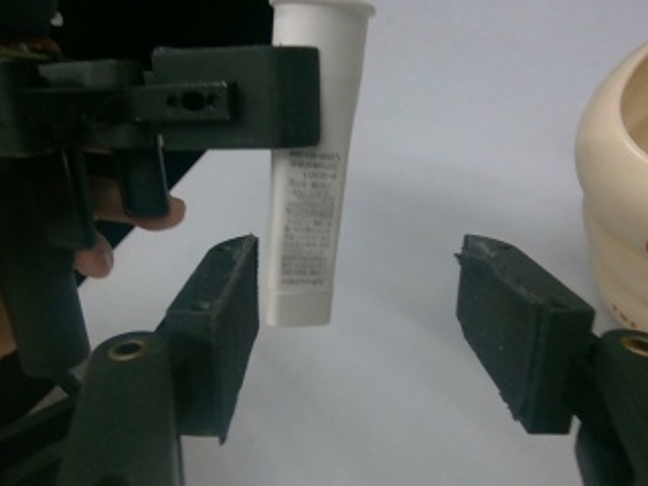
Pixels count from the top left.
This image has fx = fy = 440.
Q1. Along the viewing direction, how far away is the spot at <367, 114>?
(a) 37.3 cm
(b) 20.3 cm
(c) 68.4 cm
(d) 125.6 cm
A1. (a) 37.3 cm

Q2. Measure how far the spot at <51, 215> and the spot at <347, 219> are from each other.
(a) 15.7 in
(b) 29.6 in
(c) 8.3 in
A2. (c) 8.3 in

